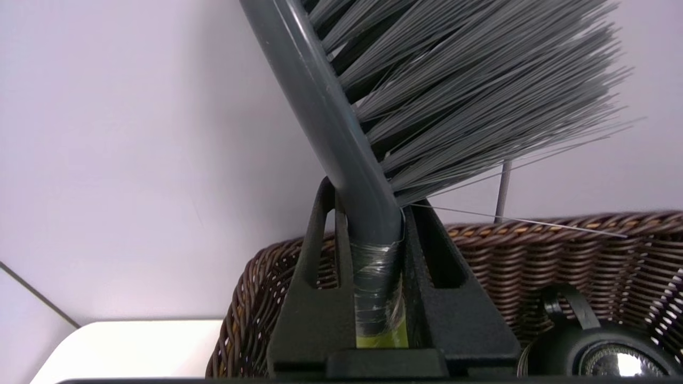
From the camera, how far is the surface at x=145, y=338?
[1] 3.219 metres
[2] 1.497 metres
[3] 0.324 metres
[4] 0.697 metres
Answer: 3
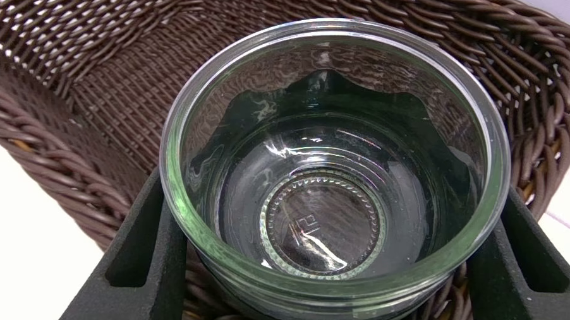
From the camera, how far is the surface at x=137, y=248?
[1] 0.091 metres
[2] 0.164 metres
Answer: 1
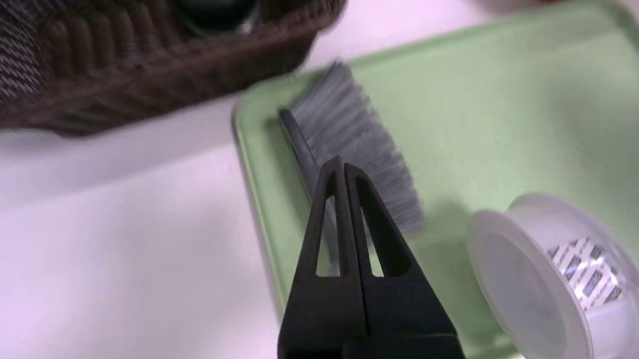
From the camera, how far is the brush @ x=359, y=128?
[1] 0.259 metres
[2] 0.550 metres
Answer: 1
